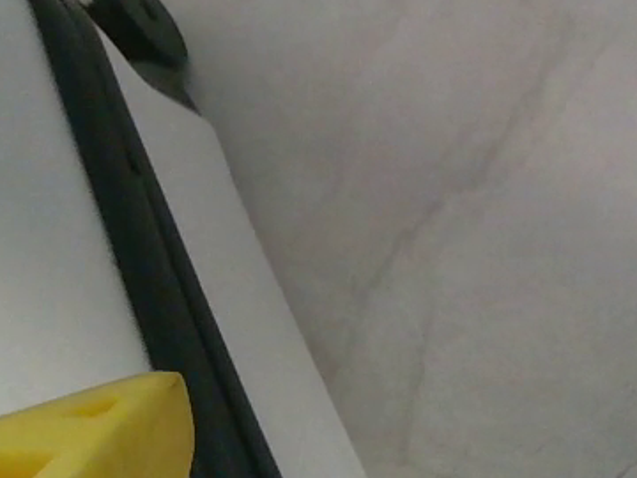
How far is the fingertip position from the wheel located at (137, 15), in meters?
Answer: 0.267 meters
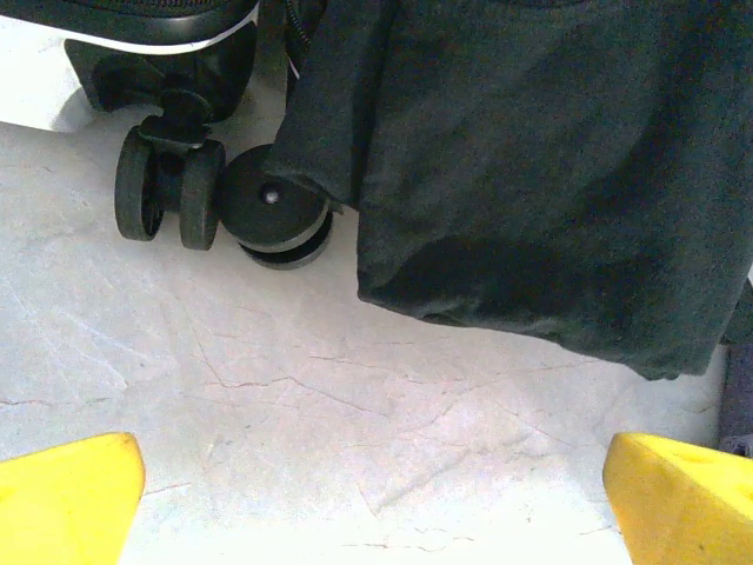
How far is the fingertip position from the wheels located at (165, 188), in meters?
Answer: 0.181 meters
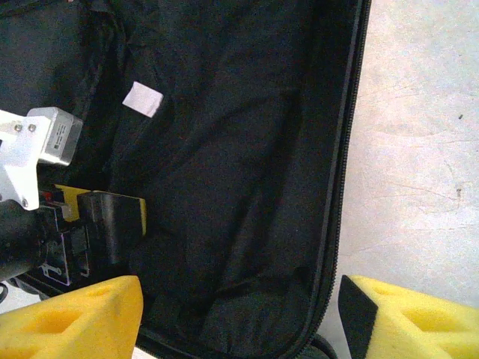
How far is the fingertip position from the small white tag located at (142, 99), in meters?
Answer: 0.315 meters
